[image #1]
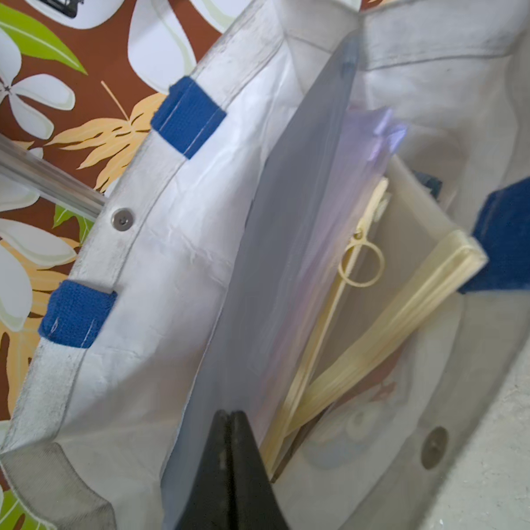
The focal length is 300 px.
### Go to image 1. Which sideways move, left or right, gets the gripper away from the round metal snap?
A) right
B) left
B

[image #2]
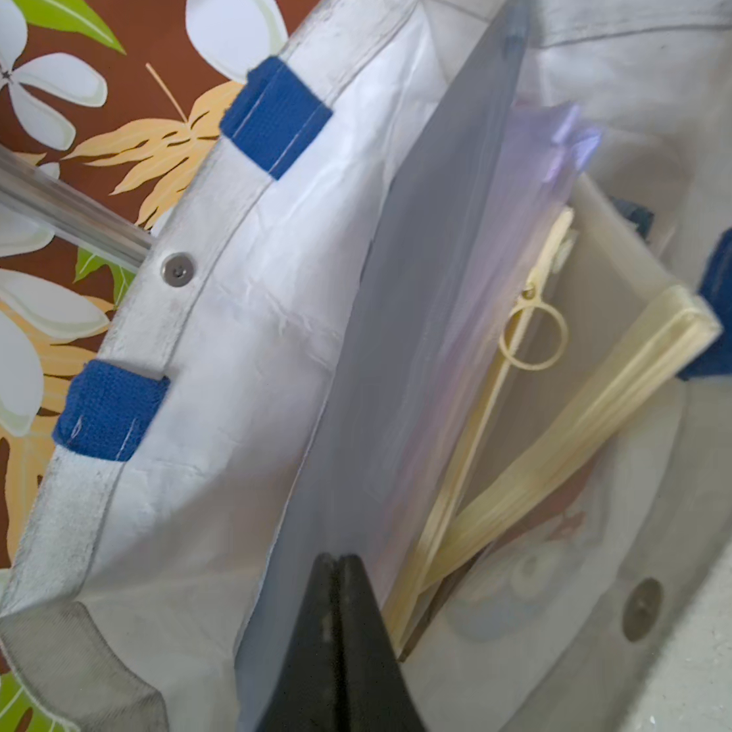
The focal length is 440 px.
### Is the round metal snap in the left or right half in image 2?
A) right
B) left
A

